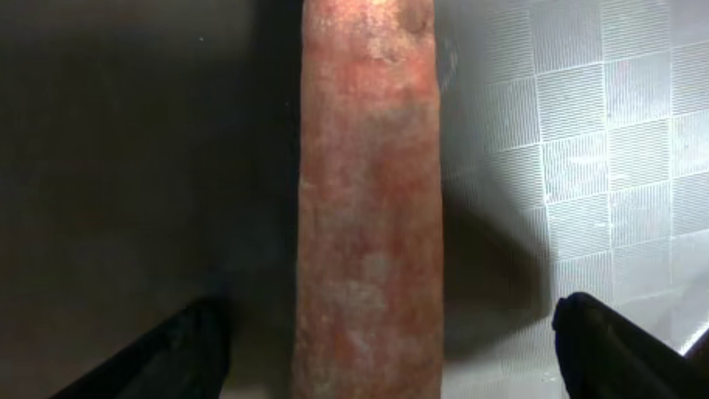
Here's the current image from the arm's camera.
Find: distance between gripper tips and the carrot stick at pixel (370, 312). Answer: Distance is 24 mm.
